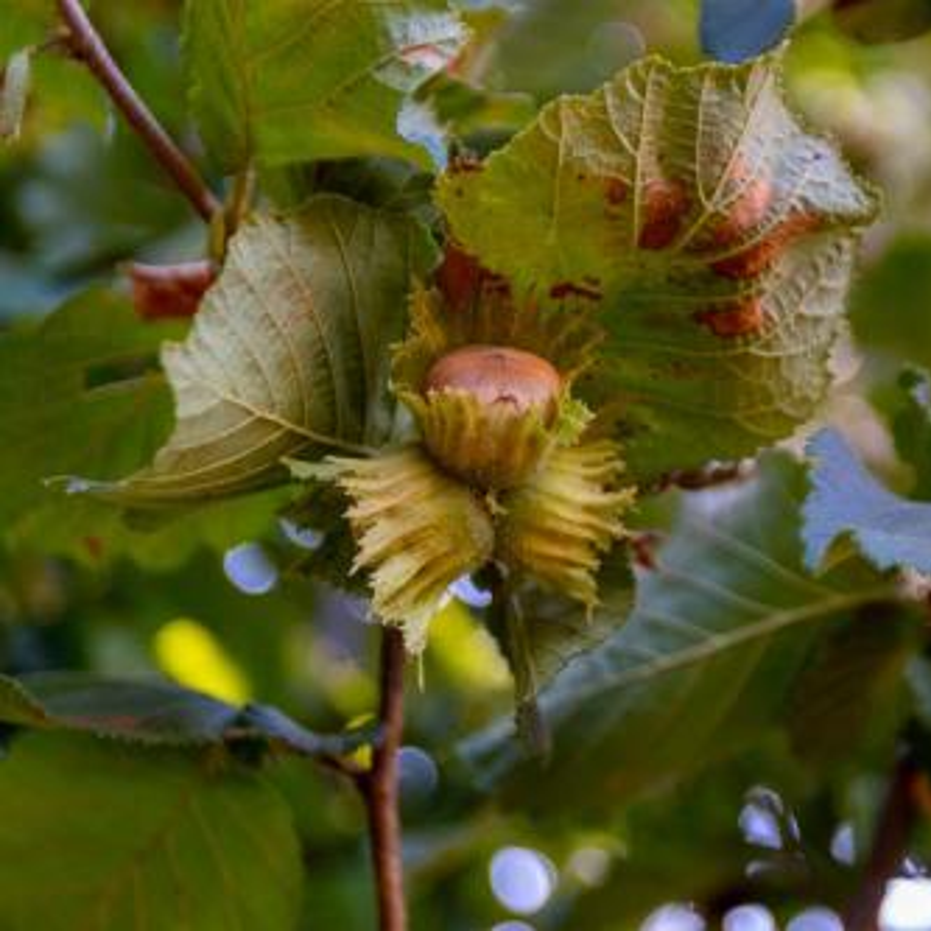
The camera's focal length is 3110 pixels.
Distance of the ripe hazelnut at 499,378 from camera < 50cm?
Yes.
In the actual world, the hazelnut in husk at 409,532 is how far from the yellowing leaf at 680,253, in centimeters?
5.3cm.
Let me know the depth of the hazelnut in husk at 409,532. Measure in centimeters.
39.0cm.
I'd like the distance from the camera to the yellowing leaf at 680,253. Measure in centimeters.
40.8cm.
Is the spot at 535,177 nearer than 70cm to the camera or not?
Yes.
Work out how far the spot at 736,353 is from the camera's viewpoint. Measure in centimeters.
42.1cm.
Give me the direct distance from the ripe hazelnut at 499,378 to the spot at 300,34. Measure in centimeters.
6.8cm.
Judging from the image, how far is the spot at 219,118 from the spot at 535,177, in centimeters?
6.9cm.
